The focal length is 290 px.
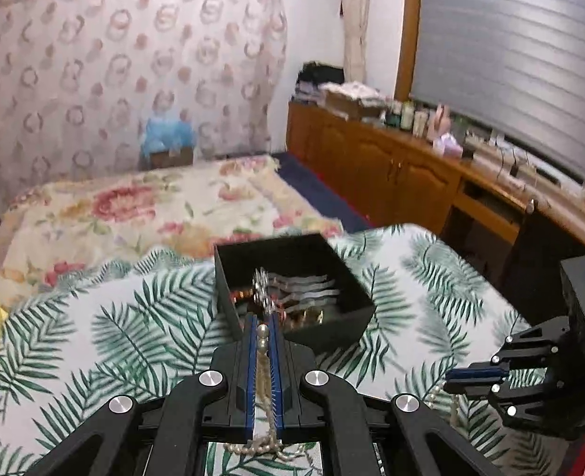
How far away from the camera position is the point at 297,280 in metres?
0.322

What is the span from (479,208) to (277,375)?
1.378 metres

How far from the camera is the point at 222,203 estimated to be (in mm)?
1090

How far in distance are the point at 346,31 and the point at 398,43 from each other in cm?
42.2

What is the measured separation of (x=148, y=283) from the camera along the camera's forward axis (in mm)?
308

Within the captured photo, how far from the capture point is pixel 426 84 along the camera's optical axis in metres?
1.640

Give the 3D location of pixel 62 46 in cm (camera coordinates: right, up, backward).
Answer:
(-138.3, 124.3, -108.1)

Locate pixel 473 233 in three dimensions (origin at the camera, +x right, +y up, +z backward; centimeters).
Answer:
(108.0, 3.9, -148.8)

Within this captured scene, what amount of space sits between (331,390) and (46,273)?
889 millimetres

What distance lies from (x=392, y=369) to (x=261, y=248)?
0.194 metres

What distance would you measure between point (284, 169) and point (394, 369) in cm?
127.2

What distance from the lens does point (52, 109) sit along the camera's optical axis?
4.120 ft

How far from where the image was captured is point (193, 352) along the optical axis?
9.88 inches

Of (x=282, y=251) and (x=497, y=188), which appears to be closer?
(x=282, y=251)

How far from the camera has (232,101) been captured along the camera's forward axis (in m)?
1.938

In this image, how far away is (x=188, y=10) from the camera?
1.420 metres

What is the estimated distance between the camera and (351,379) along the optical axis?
9.91 inches

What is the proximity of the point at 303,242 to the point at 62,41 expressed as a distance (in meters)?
2.023

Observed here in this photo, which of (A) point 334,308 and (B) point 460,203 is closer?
(A) point 334,308

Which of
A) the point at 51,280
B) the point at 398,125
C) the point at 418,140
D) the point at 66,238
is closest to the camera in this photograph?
the point at 51,280

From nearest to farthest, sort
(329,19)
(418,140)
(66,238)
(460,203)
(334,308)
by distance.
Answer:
(334,308) < (66,238) < (460,203) < (418,140) < (329,19)

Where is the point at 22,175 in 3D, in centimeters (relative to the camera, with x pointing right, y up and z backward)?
(-182.8, 46.2, -131.4)

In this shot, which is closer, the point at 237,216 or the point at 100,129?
the point at 237,216
